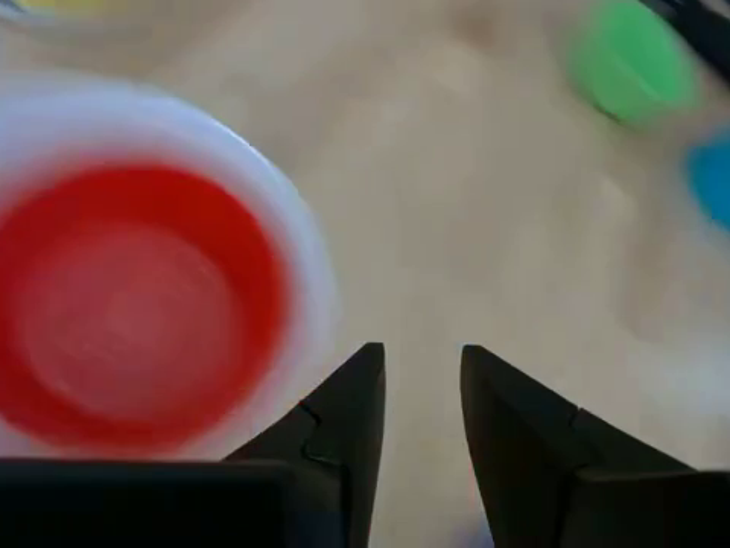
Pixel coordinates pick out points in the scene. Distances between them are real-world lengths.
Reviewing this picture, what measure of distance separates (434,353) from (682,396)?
0.24m

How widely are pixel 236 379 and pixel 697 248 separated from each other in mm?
459

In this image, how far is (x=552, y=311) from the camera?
356 millimetres

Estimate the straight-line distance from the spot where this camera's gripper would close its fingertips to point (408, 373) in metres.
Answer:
0.18

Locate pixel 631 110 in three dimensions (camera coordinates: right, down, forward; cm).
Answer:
(25.8, -15.8, 46.9)

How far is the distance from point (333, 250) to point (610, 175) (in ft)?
0.97

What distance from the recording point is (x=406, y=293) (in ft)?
1.00

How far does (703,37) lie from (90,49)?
0.67 metres

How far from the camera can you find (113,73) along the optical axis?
271 millimetres

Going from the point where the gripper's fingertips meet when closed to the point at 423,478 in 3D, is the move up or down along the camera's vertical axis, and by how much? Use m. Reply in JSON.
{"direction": "down", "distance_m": 0.093}

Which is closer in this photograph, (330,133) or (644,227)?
(330,133)

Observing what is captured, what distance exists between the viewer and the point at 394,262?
1.016 feet

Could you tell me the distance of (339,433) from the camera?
0.214 ft

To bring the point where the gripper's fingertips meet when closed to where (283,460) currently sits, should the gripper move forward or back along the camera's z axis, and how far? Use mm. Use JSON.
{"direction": "back", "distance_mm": 51}

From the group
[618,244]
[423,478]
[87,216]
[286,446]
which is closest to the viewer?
[286,446]

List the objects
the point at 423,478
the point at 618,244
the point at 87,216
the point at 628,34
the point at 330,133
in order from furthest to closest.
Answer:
1. the point at 628,34
2. the point at 618,244
3. the point at 330,133
4. the point at 423,478
5. the point at 87,216

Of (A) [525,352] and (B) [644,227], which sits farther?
(B) [644,227]

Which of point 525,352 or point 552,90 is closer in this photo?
point 525,352

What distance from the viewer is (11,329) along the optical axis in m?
0.20

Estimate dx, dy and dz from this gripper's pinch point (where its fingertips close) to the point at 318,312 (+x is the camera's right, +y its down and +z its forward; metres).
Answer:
(-0.037, 0.000, 0.149)

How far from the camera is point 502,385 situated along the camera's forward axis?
8.3cm

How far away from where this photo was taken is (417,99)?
14.45 inches

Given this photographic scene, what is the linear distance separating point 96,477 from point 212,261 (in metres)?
0.22

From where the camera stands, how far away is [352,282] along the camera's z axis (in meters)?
0.29

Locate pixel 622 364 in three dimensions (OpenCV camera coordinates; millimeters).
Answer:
(197, 69, 370)

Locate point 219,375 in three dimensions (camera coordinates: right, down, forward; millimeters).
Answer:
(-68, 47, 231)

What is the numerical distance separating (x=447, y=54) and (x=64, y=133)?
29.9 cm
